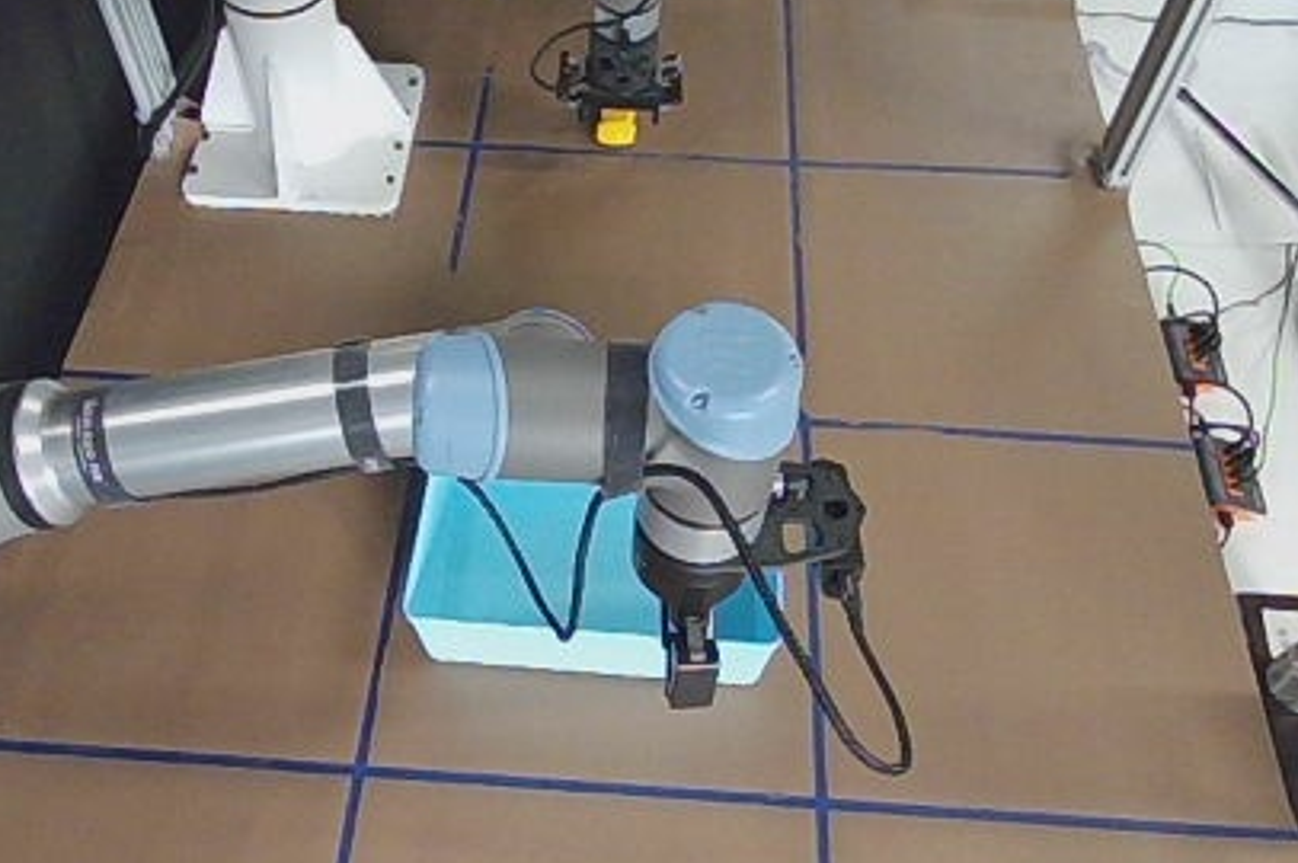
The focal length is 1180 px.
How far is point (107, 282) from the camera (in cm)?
134.9
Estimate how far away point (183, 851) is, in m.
0.983
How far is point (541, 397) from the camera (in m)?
0.581
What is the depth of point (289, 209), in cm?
141.0
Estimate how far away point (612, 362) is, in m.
0.589
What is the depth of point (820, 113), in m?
1.518
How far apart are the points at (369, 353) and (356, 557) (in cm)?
46.3
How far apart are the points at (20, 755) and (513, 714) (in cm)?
43.0
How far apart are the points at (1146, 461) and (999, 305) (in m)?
0.241
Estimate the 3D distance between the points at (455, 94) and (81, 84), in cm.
46.4
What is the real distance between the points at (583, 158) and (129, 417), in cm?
87.3
